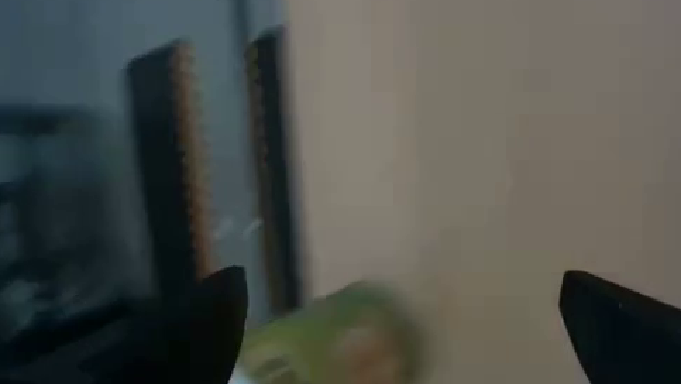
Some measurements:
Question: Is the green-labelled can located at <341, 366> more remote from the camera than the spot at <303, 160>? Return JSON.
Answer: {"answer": false}

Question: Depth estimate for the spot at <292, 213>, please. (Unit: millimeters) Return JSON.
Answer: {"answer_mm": 265}

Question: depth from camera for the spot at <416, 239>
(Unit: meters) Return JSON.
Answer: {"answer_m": 0.215}

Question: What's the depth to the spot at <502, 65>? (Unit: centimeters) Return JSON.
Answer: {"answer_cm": 18.3}

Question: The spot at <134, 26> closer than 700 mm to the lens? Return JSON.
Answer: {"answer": false}

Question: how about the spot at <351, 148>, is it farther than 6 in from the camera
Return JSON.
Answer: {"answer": true}

